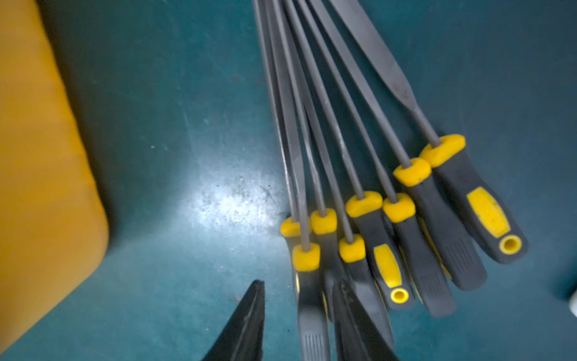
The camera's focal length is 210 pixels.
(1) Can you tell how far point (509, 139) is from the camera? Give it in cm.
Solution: Its depth is about 9.4 cm.
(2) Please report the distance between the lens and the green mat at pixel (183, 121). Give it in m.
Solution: Maybe 0.105 m.
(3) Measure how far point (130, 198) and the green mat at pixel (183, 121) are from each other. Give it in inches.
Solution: About 2.2 in, straight-line.
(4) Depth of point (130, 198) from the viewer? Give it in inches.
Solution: Close to 4.8 in.
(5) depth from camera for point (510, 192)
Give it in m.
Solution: That's 0.100 m.
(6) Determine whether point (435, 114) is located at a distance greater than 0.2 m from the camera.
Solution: no
